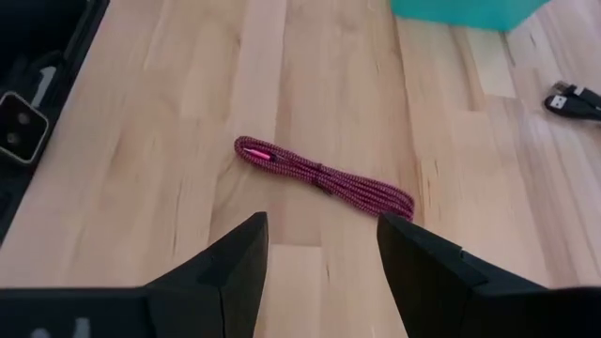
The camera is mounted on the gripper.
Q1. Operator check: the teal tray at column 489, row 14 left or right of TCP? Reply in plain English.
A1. Compared with the jaws, the teal tray is off to the right.

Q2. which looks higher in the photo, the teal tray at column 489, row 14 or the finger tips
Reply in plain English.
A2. In the photo, the teal tray at column 489, row 14 appears higher than the finger tips.

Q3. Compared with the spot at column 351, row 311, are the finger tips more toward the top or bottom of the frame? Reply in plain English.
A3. The finger tips are nearer the top of the frame than the spot at column 351, row 311.

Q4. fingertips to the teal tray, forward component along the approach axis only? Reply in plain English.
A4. The forward distance from the fingertips along the gripper's axis to the teal tray is 32 cm.

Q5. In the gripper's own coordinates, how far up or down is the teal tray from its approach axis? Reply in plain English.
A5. Looking through the wrist camera, the vertical separation between the gripper's forward line and the teal tray is 11 cm up.

